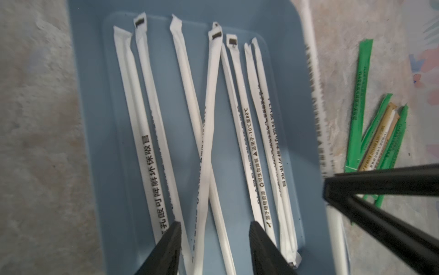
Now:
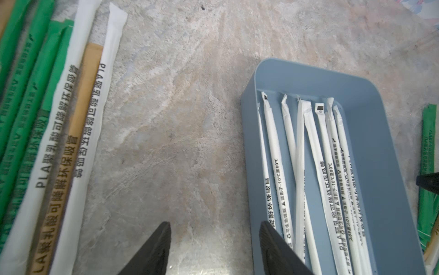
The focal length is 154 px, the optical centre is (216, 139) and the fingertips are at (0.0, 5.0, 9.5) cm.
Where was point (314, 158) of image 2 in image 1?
[230, 102]
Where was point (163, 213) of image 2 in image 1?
out of view
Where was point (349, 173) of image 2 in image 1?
[268, 118]
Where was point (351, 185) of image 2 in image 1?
[271, 132]
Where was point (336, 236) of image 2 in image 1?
[253, 190]
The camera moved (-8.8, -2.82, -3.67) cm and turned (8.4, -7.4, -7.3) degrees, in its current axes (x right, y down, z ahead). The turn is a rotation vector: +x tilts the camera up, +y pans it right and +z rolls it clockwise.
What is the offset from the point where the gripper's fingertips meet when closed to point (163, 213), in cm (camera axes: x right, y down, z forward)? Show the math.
Match in image 1: out of view, so can't triangulate
Depth ≈ 12.9 cm
Right of the camera ≈ -4.5 cm
Down from the camera ≈ 5.8 cm
From the fingertips = (right, down, depth) - fingertips = (-4.5, 5.8, 12.9) - (0.0, 5.0, 9.5) = (-4.5, 0.8, 3.4) cm
Would the fingertips close on that exact spot? no
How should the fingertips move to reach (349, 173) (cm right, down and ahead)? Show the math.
Match in image 1: (268, 118)
Lens distortion: small
Without the rotation = (268, 118) rotated by (-8.4, 7.4, 7.3) degrees = (292, 149)
Parallax in x = 292 - 349 = -57 px
Pixels from centre = 292 - 216 = 76 px
Depth = (focal length * move right - pixels from centre * move ahead) / parallax = (154 * (-8.8) - 76 * (-3.67)) / (-57) = (-1355.2 - (-278.92)) / (-57) = -1076.28 / (-57) = 18.9 cm
Right of the camera ≈ 16.2 cm
Down from the camera ≈ 3.9 cm
From the fingertips = (right, down, depth) - fingertips = (16.2, 3.9, 18.9) - (0.0, 5.0, 9.5) = (16.2, -1.1, 9.4) cm
Would the fingertips close on that exact spot? no
